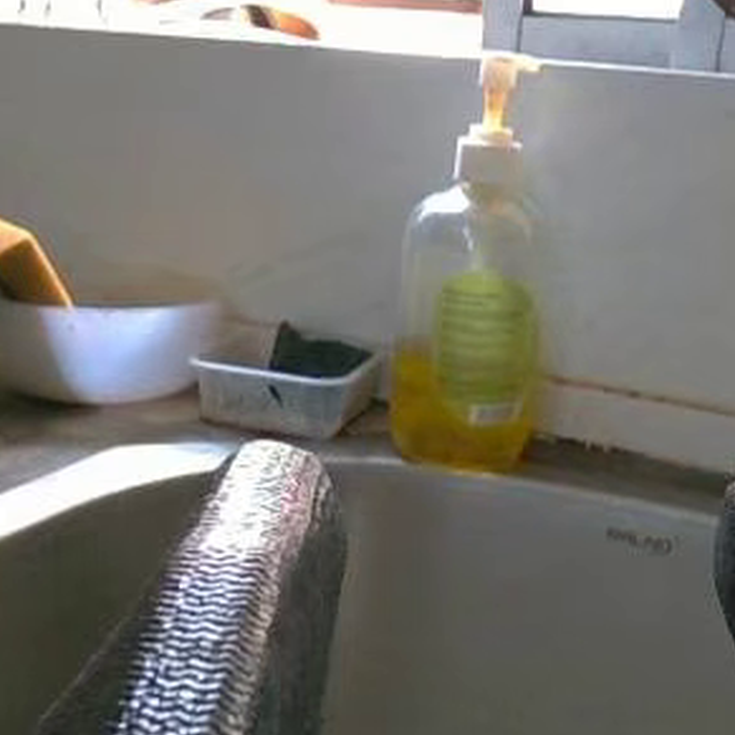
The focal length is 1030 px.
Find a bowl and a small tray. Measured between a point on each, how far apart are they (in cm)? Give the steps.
Bowl: pixel (69, 354), depth: about 48.2 cm
Small tray: pixel (243, 392), depth: about 48.8 cm
Gap across the image: about 8.3 cm
Depth gap = 48.8 - 48.2 = 0.6 cm
Distance = sqrt(gap across the image^2 + depth gap^2) = sqrt(8.3^2 + 0.6^2) = 8.3 cm
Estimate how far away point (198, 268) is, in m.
0.581
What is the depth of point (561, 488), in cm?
47.0
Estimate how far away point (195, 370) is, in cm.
51.9
